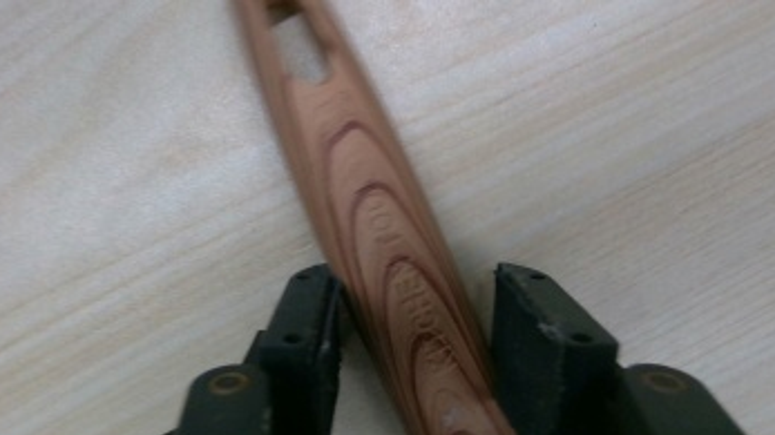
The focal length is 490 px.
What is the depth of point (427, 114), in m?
0.103
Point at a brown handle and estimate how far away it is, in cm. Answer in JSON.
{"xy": [383, 242], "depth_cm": 10.0}
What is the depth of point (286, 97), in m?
0.099
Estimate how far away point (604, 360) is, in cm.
6.6
